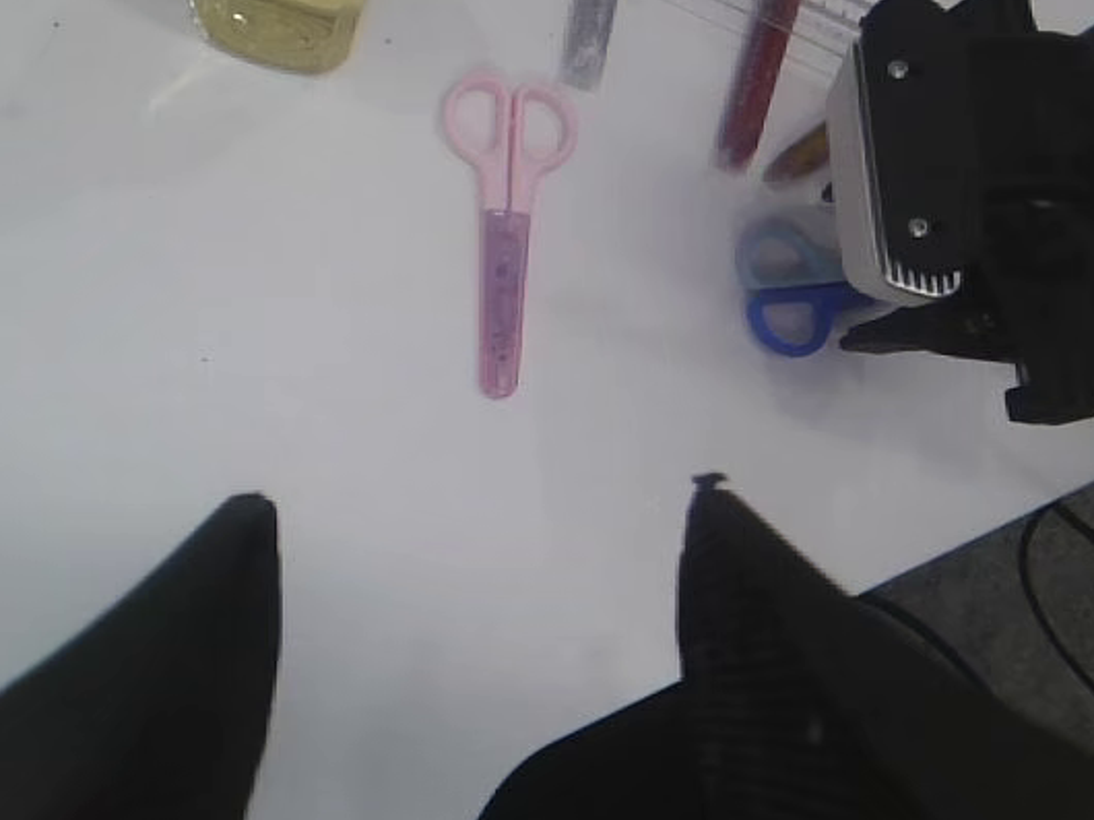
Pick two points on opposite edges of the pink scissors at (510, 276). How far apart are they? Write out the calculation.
True span ≈ 11.7 cm
Edge pixels: (510, 91), (510, 393)
Span in the image = 393 - 91 = 302 px
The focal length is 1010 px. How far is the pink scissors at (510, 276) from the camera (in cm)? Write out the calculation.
Distance = focal length * true span / span in the image = 1010 * 11.7 / 302 = 39.1 cm
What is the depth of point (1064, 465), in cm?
42.3
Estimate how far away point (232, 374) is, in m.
0.343
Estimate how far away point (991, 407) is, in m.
0.419
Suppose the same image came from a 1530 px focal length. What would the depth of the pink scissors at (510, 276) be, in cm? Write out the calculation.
Distance = focal length * true span / span in the image = 1530 * 11.7 / 302 = 59.3 cm
